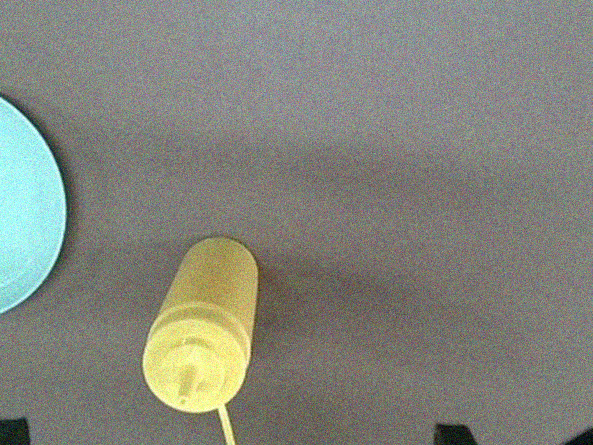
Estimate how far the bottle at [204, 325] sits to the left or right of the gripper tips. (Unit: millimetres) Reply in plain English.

In the left-right direction, the bottle at [204, 325] is displaced from the claw by 35 millimeters to the left.

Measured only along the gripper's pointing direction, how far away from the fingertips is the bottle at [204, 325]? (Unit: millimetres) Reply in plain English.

In the pointing direction, the distance still to close between the jaws and the bottle at [204, 325] is 246 millimeters.

